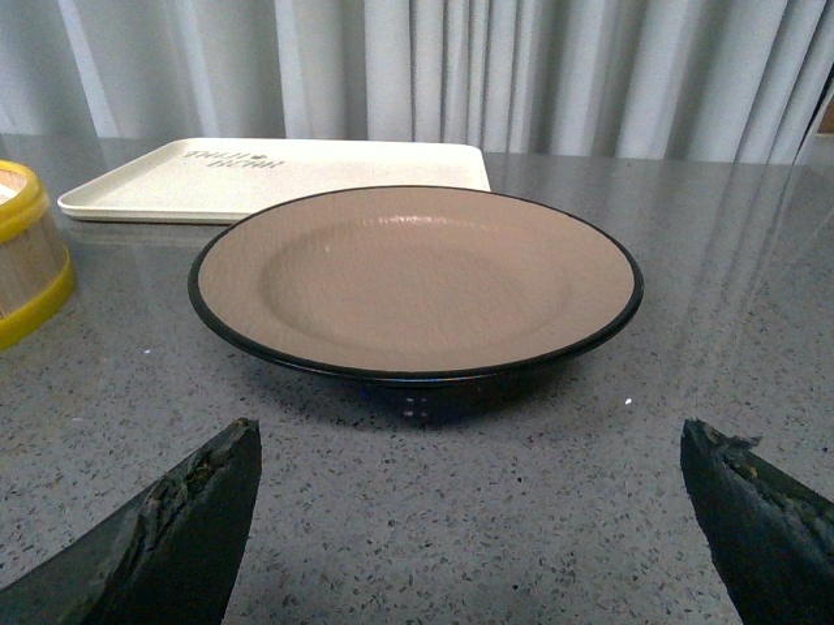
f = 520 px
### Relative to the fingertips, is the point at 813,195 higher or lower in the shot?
Higher

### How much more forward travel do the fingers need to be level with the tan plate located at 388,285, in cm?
Approximately 19.4 cm

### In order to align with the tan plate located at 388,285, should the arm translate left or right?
Left

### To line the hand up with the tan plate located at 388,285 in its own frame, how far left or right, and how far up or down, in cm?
2.5 cm left; 6.4 cm down

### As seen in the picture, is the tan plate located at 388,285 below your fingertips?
No

